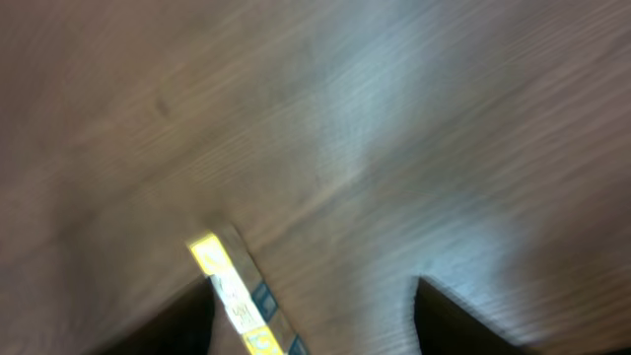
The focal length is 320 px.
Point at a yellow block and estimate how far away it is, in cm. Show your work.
Location: (207, 249)
Opposite edges: (202, 240), (219, 271)
Apparent span = √((219 − 202)² + (271 − 240)²) = 35 px
True span ≈ 3.0 cm
Distance = focal length × true span / apparent span = 320 × 3.0 / 35 = 27.4 cm
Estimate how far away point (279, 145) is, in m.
0.270
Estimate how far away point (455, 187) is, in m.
0.241
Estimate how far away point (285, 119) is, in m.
0.264
